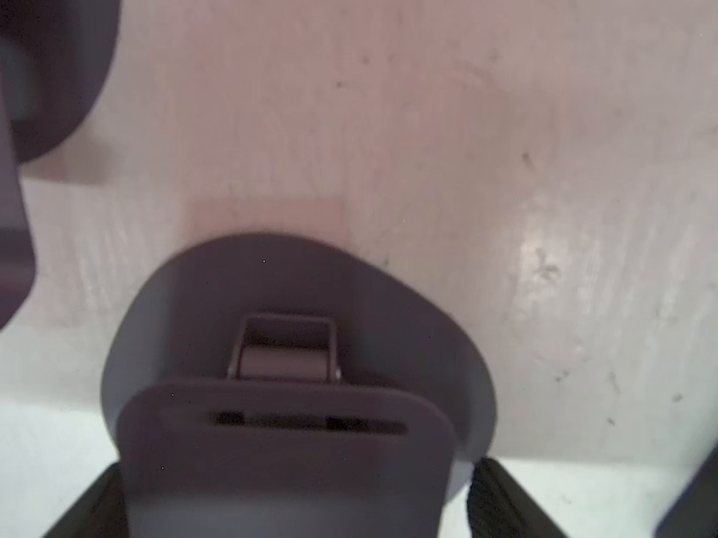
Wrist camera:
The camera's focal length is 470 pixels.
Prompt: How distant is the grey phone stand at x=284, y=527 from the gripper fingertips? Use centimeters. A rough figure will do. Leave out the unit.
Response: 1

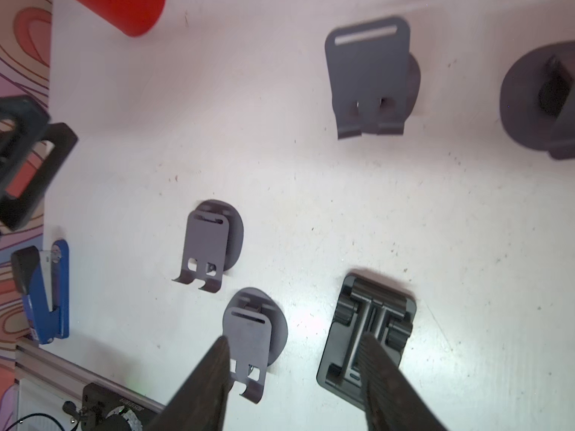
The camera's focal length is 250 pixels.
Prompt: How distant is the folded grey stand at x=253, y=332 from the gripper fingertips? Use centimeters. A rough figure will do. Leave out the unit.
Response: 21

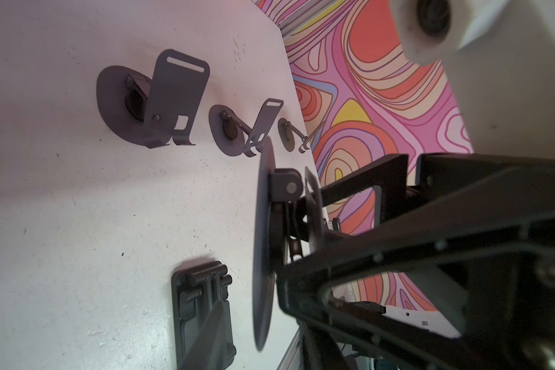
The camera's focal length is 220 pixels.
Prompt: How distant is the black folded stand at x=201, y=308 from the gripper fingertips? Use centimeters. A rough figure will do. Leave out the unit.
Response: 17

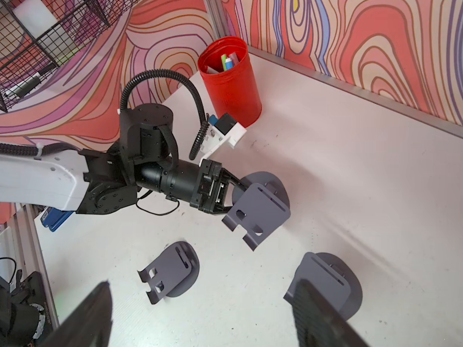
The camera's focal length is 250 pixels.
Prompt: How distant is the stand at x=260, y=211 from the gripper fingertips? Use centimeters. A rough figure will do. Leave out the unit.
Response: 26

